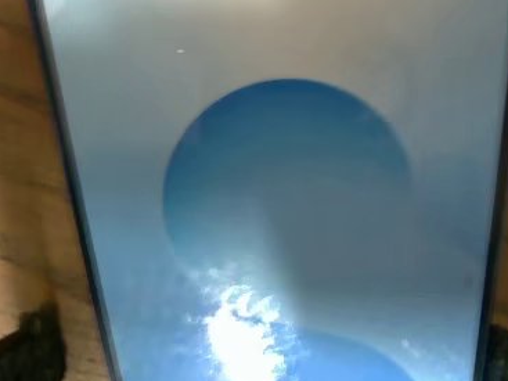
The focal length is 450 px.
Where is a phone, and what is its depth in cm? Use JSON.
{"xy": [283, 76], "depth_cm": 6.9}
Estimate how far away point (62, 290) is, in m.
0.090
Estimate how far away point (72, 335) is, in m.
0.094
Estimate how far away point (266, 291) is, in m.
0.080
